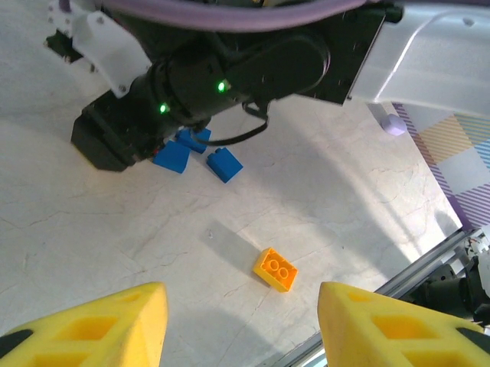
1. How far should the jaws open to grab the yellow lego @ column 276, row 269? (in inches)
2.1 in
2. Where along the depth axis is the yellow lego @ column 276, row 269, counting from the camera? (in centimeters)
36.5 cm
